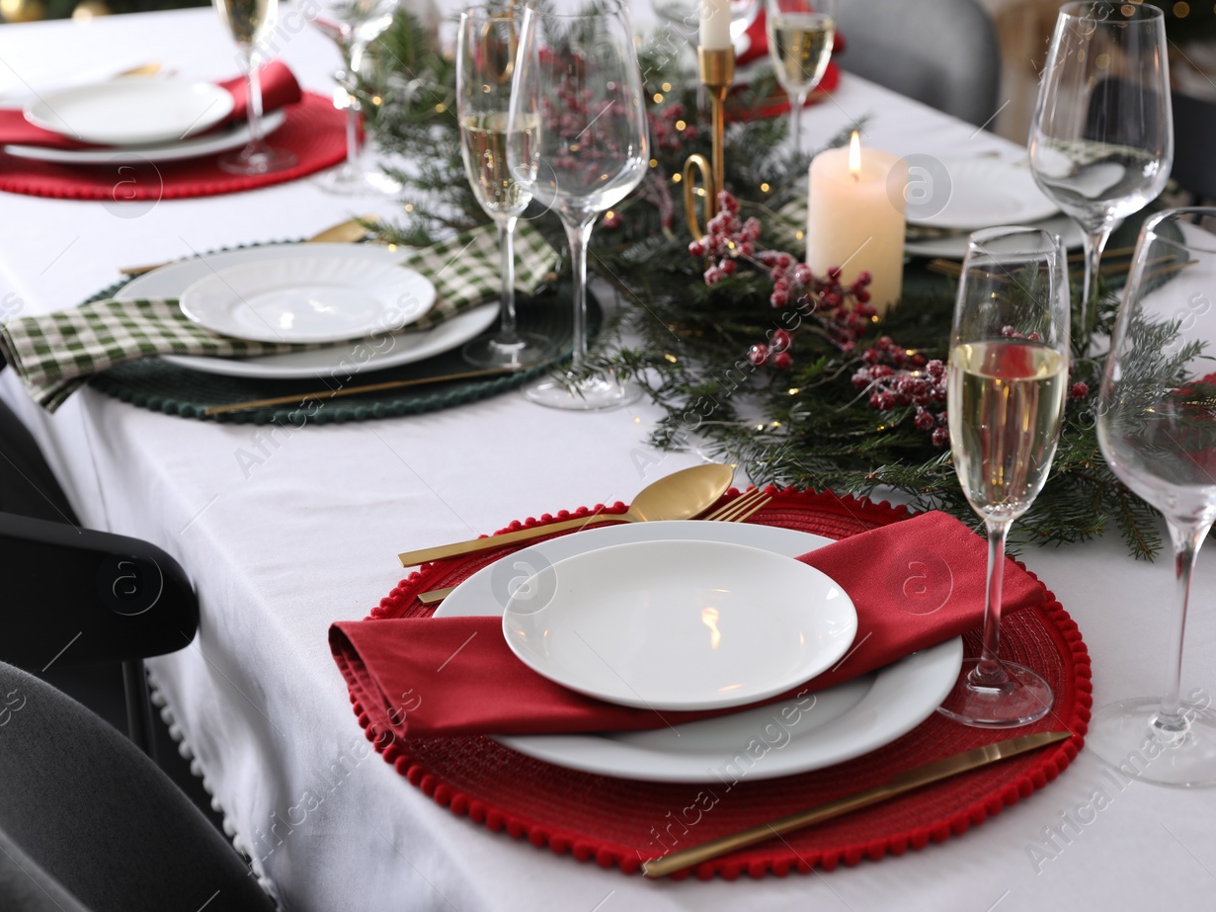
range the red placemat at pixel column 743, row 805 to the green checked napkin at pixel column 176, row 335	61.0 cm
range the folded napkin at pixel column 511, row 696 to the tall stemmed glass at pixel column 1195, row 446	34.1 cm
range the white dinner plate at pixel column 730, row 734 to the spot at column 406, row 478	36.5 cm
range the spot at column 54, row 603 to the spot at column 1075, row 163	66.5 cm
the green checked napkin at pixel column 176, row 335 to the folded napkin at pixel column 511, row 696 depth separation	40.4 cm
